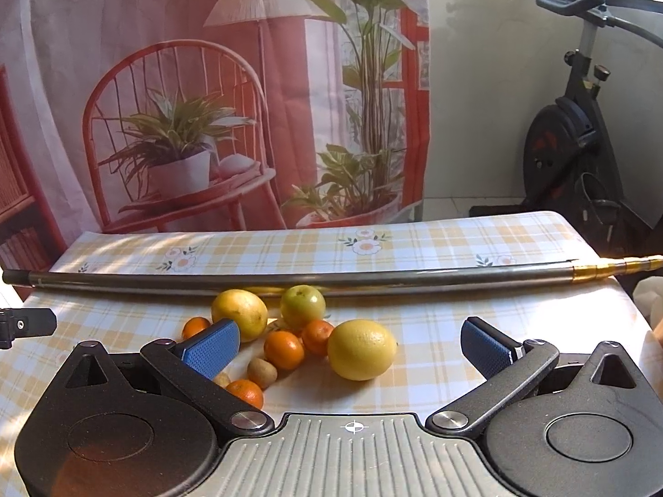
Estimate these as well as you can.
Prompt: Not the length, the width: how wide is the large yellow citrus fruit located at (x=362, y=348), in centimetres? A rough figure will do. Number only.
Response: 6

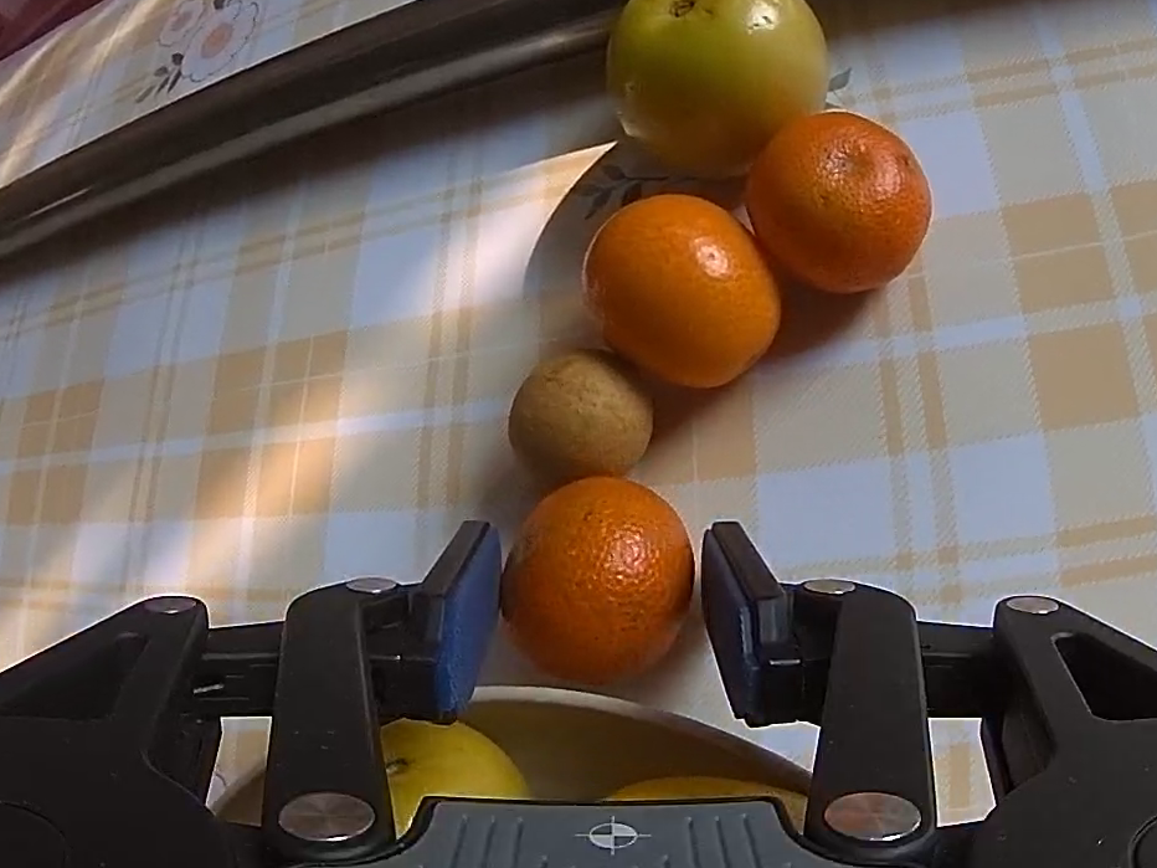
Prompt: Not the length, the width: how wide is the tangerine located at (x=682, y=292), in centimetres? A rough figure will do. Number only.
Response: 4

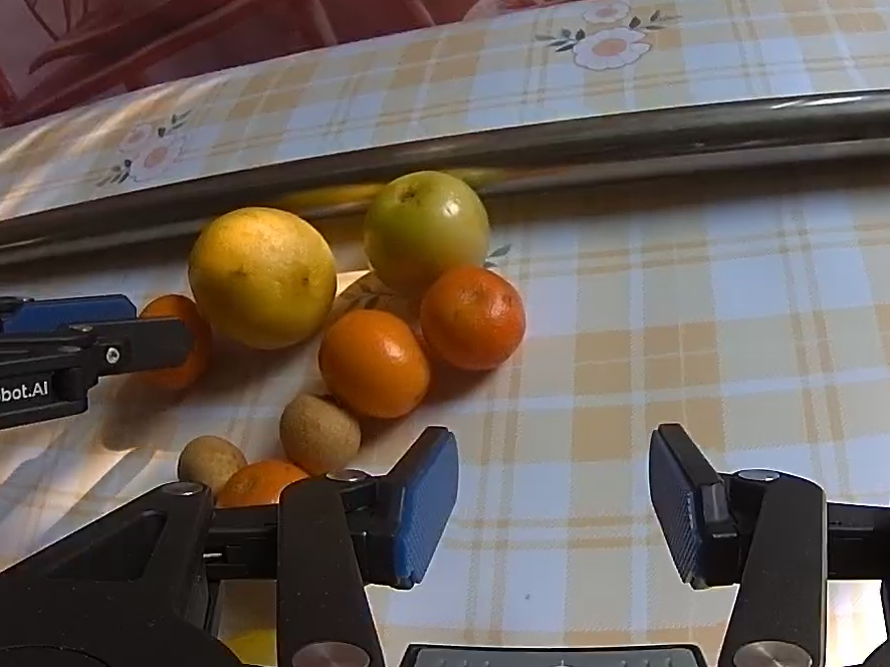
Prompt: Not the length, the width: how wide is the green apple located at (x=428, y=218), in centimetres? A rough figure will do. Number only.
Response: 5

